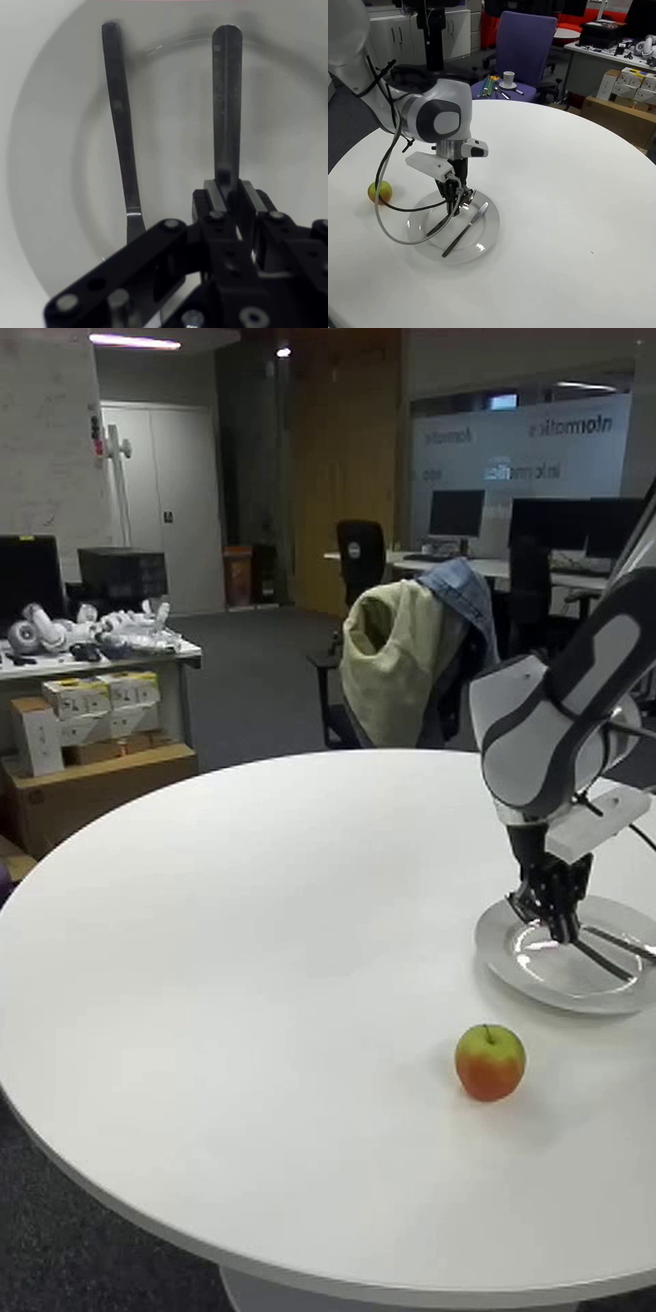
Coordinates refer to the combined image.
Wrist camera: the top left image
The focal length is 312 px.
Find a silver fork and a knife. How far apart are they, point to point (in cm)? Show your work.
Silver fork: at (227, 100), depth ≈ 16.3 cm
Knife: at (121, 118), depth ≈ 18.5 cm
Difference across the image ≈ 5.9 cm
Depth difference = 18.5 - 16.3 = 2.2 cm
Distance = √(difference across the image² + depth difference²) = √(5.9² + 2.2²) = 6.3 cm
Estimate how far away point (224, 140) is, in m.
0.166
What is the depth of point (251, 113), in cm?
18.8
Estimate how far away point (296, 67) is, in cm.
17.9
